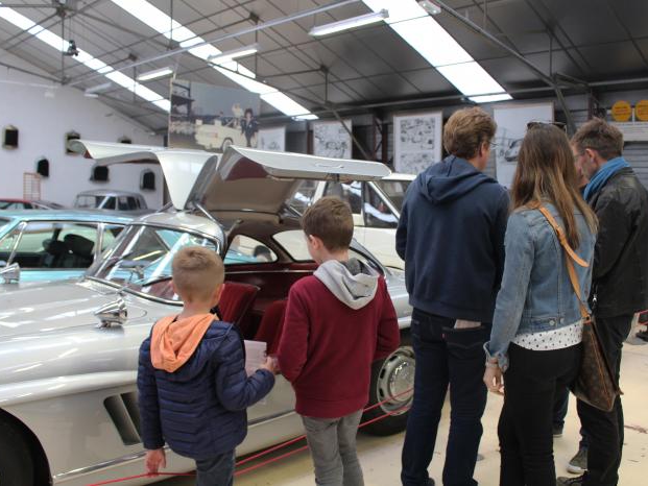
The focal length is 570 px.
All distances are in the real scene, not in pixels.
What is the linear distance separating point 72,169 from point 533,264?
24.5m

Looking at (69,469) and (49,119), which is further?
(49,119)

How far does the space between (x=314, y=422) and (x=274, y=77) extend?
48.5 ft

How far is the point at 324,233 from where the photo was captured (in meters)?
2.30

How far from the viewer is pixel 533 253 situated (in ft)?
7.06

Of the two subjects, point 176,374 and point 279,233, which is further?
point 279,233

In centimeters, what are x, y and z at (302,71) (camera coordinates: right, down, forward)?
(-58, -456, 1501)

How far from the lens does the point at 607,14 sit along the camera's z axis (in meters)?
9.58

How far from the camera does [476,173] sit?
98.1 inches

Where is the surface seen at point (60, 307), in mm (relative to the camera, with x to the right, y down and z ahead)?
(-1423, 346, 3052)

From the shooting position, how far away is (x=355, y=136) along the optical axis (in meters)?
17.1

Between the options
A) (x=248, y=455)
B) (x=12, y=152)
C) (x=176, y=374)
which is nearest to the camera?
(x=176, y=374)

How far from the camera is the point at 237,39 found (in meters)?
14.6

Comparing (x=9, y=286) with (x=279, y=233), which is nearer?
(x=9, y=286)

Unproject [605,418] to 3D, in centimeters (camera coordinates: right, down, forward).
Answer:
(132, 82, 265)

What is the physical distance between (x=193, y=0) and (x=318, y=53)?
10.4 ft

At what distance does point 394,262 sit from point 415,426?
16.4ft

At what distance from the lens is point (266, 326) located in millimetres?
2927

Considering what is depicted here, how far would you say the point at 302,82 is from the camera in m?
15.8

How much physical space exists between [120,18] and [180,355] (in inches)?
628

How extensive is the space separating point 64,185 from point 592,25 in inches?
811

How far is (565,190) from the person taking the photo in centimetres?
222

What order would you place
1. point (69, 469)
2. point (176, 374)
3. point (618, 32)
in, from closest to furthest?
point (176, 374), point (69, 469), point (618, 32)
